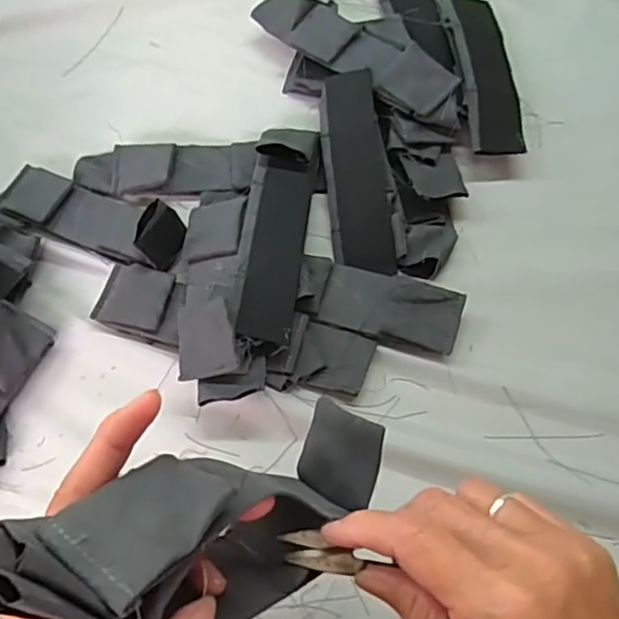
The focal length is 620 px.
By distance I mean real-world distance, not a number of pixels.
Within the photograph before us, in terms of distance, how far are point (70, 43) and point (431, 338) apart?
441mm

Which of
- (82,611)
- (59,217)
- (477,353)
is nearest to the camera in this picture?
(82,611)

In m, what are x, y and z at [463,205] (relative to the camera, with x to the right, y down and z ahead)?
(0.121, -0.082, 0.490)

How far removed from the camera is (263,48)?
570 mm

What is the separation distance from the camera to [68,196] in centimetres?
49.9

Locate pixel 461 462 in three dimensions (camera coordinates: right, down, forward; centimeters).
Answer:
(10.1, 10.1, 41.2)

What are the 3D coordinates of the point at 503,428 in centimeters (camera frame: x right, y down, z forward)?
(12.9, 7.9, 41.4)

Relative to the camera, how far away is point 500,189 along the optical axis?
496mm

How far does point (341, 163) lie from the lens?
488 millimetres

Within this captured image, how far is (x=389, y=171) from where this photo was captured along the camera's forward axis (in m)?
0.481

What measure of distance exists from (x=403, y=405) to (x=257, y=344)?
10.8 cm

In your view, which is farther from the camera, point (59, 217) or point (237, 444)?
point (59, 217)

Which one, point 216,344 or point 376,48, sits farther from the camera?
point 376,48

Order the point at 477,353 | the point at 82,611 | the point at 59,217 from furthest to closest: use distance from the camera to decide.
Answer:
1. the point at 59,217
2. the point at 477,353
3. the point at 82,611

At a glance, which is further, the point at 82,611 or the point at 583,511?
the point at 583,511

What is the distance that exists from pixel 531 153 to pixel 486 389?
206mm

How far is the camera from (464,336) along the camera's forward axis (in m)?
0.445

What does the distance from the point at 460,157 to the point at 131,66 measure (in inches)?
12.37

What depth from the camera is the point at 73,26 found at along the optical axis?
23.50 inches

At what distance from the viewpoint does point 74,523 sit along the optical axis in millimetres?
207

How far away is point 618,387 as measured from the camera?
0.424 metres

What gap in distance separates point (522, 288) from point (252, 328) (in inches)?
7.94

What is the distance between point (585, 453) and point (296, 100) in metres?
0.363
